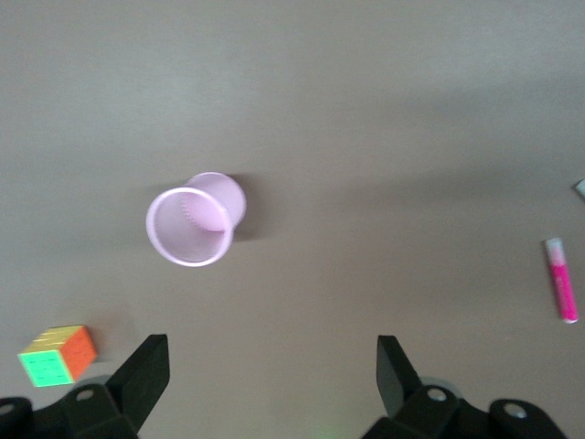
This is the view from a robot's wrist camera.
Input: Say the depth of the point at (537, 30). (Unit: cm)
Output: 38.5 cm.
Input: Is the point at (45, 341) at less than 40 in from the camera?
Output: Yes.
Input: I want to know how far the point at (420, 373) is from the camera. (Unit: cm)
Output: 54.2 cm.
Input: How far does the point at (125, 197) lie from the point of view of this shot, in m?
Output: 0.475 m.
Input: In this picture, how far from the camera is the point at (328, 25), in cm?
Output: 39.5 cm.
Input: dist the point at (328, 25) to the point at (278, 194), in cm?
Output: 20.5 cm.
